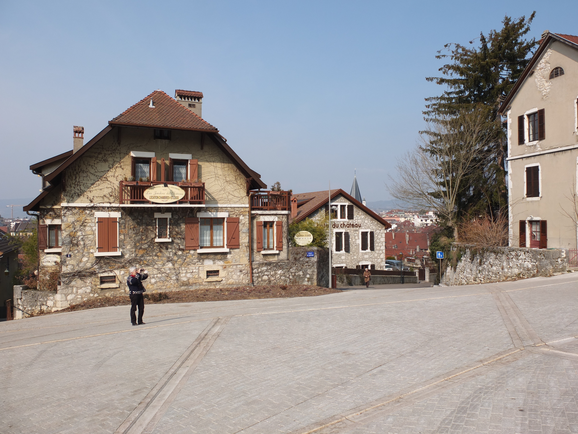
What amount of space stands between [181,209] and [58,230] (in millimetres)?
6408

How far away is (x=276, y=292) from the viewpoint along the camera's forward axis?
20.9 metres

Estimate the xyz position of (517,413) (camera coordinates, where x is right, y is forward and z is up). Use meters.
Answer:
(2.81, 5.48, -2.42)

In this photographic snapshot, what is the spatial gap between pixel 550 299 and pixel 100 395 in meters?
12.7

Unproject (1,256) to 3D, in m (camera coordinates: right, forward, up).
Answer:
(-15.02, 23.19, -2.08)

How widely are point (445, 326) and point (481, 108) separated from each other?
25.1 metres

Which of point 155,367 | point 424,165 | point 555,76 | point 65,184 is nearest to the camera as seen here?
point 155,367

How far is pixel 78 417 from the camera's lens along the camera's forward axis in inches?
232

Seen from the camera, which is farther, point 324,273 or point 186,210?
point 324,273

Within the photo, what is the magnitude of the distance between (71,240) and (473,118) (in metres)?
26.2

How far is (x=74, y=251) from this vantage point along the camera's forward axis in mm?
19141

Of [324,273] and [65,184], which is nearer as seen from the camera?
[65,184]

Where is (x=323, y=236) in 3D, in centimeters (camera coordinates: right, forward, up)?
(256, 3262, -145)

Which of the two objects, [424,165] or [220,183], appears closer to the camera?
[220,183]

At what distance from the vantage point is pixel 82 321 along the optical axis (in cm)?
1405

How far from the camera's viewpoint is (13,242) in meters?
32.3

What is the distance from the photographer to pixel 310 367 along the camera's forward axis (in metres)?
7.76

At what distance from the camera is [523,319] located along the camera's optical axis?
35.7ft

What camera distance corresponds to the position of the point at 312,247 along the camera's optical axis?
2416 centimetres

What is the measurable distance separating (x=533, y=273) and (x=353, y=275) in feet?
63.8

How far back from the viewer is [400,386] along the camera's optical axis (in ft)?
21.9

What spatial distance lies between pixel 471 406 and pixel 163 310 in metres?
12.0

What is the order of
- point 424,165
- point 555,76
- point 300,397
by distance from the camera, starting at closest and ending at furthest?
point 300,397, point 555,76, point 424,165
